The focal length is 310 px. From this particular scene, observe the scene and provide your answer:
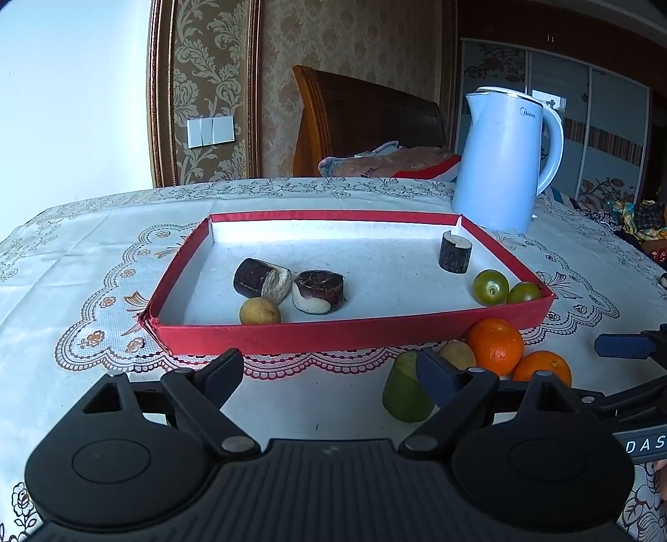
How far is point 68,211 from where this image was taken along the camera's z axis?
486 millimetres

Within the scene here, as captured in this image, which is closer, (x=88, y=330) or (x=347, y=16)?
(x=88, y=330)

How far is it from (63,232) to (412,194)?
0.654m

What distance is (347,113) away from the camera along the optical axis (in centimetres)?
130.2

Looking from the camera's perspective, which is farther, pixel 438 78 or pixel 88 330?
pixel 438 78

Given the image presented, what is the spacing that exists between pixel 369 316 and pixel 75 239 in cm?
44.7

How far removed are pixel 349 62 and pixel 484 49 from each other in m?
2.608

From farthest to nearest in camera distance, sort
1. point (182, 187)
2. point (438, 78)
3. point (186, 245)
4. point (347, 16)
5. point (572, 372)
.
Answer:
point (438, 78), point (347, 16), point (182, 187), point (186, 245), point (572, 372)

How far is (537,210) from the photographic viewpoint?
23.45 inches

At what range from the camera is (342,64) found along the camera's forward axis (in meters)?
1.303

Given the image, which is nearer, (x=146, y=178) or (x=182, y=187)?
(x=182, y=187)

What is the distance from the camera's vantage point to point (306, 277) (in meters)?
0.247

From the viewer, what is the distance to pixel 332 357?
0.206 metres

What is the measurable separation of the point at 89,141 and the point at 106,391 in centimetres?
89.7

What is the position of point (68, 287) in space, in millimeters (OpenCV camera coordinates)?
(-288, 11, 253)

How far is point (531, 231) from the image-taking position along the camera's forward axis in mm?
460

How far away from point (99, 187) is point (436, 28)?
2.865 meters

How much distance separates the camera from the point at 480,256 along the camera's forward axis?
336 millimetres

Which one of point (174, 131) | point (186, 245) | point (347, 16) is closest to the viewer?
point (186, 245)

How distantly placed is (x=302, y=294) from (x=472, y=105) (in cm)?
41.9

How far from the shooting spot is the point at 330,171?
1.183m

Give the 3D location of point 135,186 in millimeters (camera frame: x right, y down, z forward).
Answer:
(-565, -262, 754)

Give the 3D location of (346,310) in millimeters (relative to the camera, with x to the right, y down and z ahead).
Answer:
(13, 27, 250)
